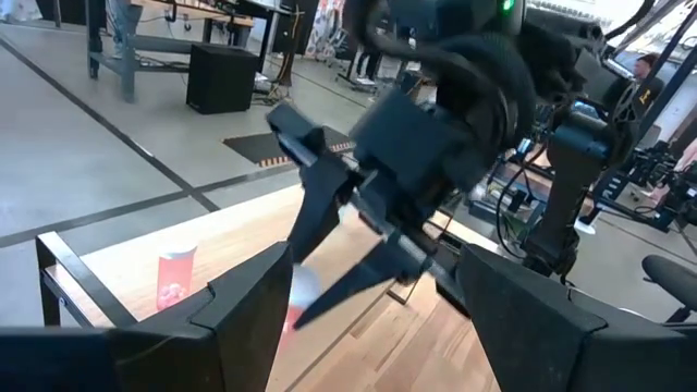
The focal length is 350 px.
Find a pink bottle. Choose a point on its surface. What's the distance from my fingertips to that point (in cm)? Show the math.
Where the fingertips would meet: pixel (383, 260), depth ≈ 11.0 cm
Pink bottle: pixel (175, 277), depth ≈ 25.8 cm
Ahead = object depth - fingertip depth = 25.8 - 11.0 = 14.8 cm
Right of the fingertips ≈ -13.9 cm
Down from the fingertips ≈ 3.9 cm
Distance = sqrt(ahead^2 + right^2 + down^2) = sqrt(14.8^2 + (-13.9)^2 + 3.9^2) = 20.7 cm
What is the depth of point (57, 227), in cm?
162.2
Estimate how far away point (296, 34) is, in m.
4.522
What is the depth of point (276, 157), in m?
2.950
